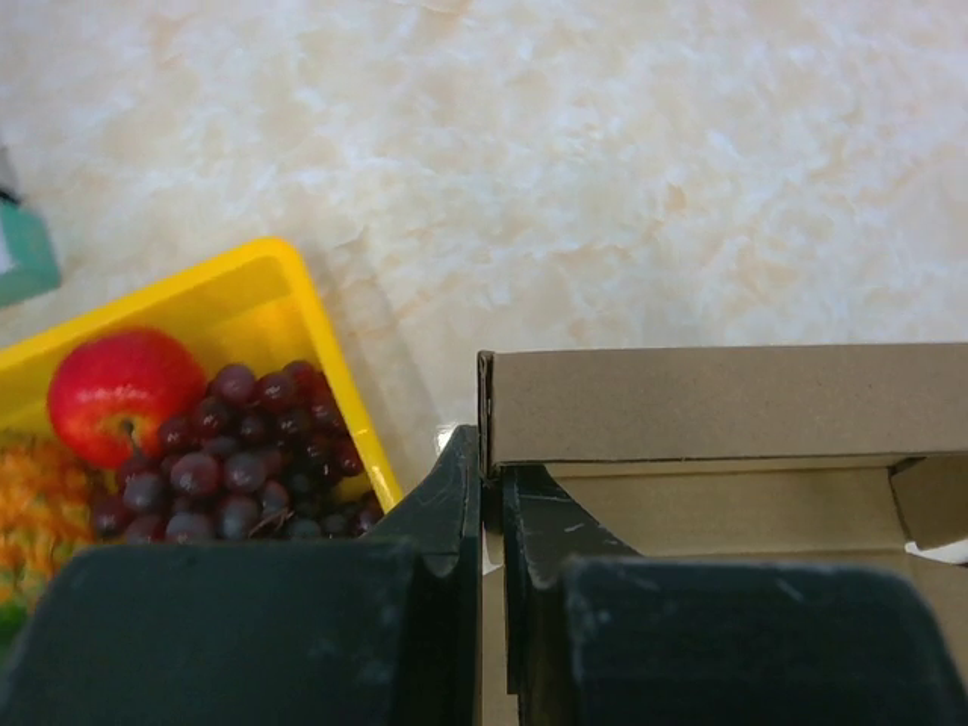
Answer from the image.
Determine whether the yellow tray or the red apple is closer to the camera. -> the red apple
Would you mind estimating how wide the red apple is? -> about 7.5 centimetres
